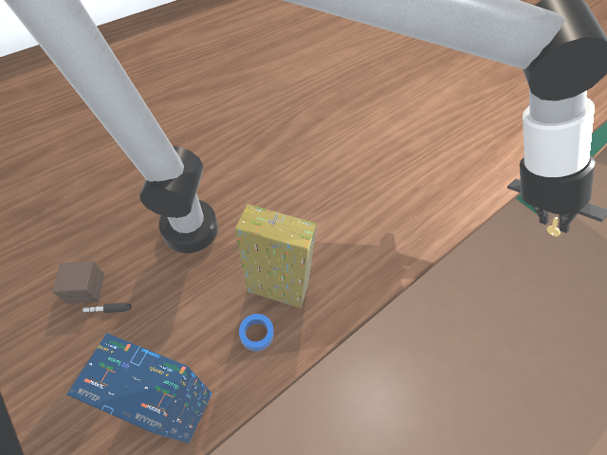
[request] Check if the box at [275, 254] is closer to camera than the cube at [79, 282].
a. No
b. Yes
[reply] b
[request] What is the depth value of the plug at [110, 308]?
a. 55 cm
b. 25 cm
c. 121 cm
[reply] a
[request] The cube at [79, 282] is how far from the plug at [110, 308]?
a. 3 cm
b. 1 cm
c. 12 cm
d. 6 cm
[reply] d
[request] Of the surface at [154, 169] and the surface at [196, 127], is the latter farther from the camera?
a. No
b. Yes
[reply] b
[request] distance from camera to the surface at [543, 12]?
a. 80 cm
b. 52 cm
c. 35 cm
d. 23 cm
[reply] c
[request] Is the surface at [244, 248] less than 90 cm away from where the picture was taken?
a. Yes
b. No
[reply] a
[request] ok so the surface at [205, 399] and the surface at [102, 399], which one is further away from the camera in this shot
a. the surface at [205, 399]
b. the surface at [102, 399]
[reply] a
